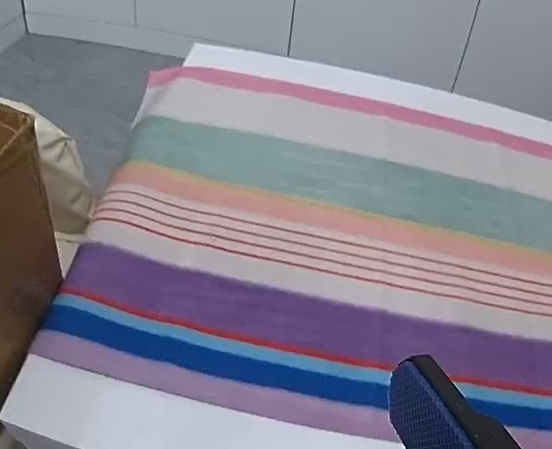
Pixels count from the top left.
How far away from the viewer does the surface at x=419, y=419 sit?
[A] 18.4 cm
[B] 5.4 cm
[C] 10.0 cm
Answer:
C
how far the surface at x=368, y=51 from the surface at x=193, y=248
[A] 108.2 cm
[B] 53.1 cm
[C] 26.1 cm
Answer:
A
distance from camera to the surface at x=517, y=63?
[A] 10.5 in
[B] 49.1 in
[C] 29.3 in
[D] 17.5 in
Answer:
B
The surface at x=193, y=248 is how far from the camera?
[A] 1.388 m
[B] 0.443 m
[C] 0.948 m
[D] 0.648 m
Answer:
B
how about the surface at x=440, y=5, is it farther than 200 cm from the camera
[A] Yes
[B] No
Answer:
B
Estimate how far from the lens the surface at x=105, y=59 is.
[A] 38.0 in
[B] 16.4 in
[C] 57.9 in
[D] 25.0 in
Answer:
C
